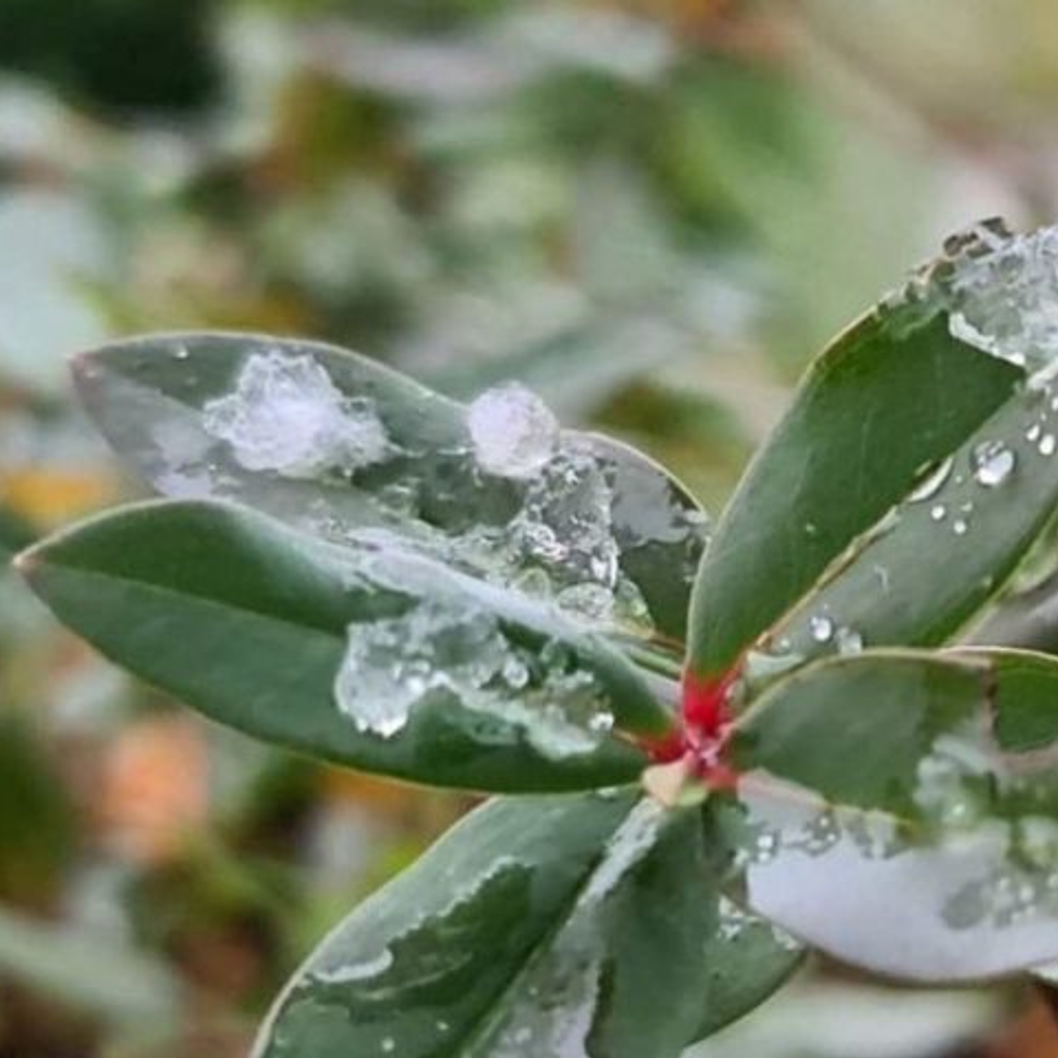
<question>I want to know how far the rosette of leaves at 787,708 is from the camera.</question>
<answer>0.233 metres</answer>
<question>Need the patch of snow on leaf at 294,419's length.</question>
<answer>0.014 metres</answer>
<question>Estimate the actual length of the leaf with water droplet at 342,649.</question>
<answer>0.046 metres</answer>
